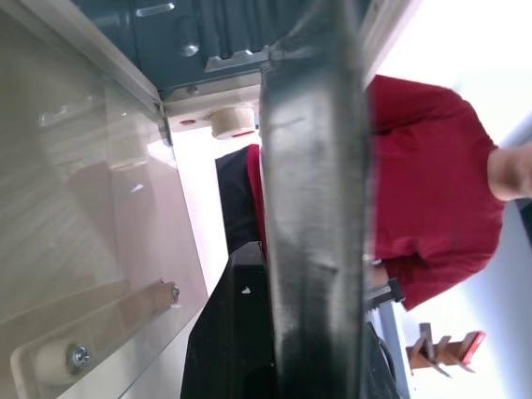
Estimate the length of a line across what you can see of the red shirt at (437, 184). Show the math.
Physical size: about 50.8 cm
Edges: (433, 86), (442, 292)
Size in pixels = sqrt((442 - 433)^2 + (292 - 86)^2) = 206 px
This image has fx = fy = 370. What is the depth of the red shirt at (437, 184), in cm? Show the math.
Depth = focal length * physical size / size in pixels = 370 * 50.8 / 206 = 91.2 cm
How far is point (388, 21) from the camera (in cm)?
21.4
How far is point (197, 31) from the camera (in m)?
0.270
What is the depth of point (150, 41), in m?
0.271
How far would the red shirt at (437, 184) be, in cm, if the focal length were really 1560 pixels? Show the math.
Depth = focal length * physical size / size in pixels = 1560 * 50.8 / 206 = 384.7 cm
